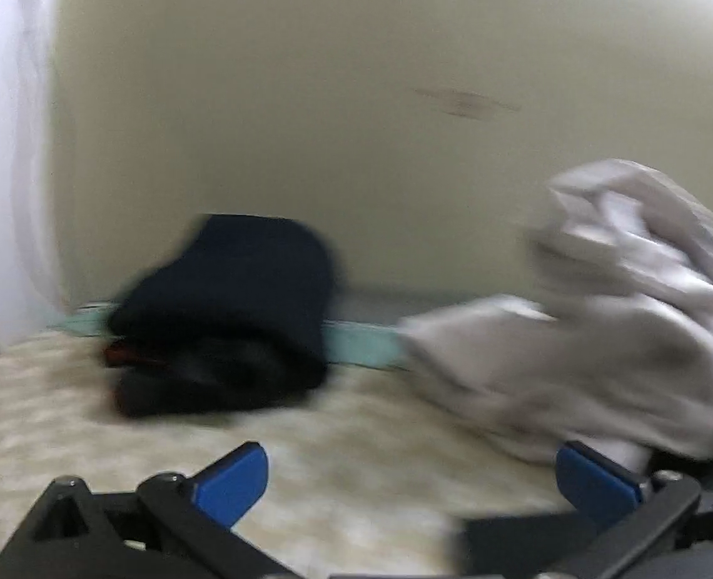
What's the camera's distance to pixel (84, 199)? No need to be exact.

~0.60 m

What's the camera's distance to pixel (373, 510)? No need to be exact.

~0.21 m

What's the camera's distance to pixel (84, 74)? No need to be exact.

~0.55 m

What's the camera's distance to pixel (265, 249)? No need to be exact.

~0.39 m

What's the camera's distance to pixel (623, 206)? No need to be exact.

~0.22 m

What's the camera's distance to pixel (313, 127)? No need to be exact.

~0.52 m

